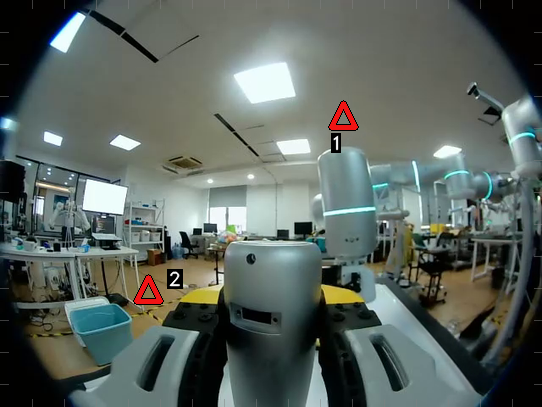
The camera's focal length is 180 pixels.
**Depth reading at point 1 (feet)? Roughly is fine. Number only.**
8

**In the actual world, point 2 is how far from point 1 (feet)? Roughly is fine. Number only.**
13

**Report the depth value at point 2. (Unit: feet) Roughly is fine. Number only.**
7

